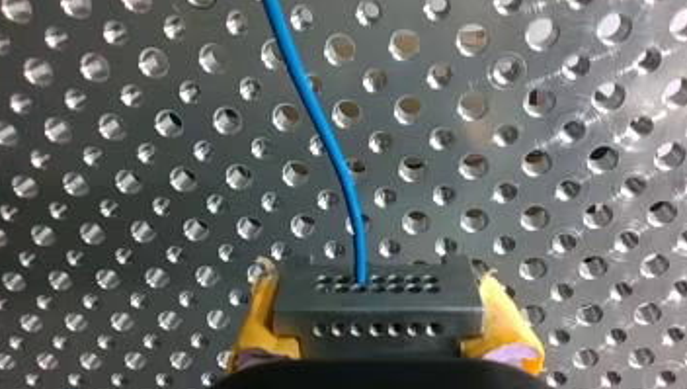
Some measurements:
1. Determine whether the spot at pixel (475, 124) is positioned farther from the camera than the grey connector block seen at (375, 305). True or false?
True.
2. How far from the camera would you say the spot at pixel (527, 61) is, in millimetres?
That's 176 mm.
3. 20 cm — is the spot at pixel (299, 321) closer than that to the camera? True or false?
True.
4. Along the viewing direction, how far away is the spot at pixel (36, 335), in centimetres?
24.8 cm, roughly.
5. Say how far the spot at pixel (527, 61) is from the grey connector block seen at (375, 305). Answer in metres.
They're about 0.102 m apart.
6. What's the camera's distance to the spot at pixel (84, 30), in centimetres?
Around 19.1 cm.
